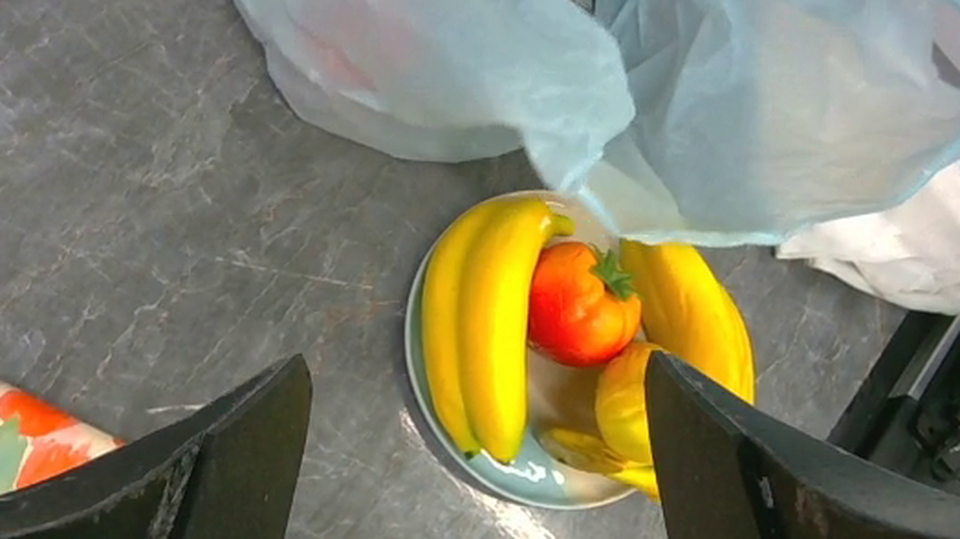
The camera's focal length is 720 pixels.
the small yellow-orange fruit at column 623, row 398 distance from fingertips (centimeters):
24
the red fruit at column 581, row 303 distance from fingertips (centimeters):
26
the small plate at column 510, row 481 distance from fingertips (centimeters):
30
